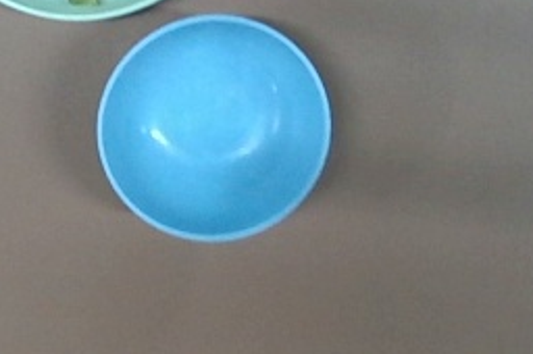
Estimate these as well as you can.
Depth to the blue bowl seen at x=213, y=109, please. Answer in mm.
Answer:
Somewhere near 511 mm.
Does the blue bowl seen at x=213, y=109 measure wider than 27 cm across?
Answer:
No.
